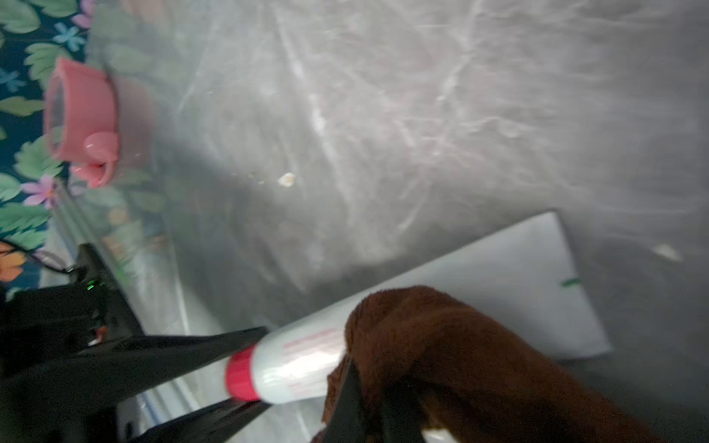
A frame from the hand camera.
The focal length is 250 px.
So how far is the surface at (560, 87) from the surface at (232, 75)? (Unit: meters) 0.209 m
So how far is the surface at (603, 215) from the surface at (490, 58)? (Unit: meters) 0.071 m
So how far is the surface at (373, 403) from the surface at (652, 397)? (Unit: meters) 0.093 m
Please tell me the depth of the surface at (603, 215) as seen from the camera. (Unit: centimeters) 8.7 cm
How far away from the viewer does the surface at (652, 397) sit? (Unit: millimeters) 81 mm
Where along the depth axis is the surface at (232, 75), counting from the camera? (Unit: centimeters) 19.2 cm
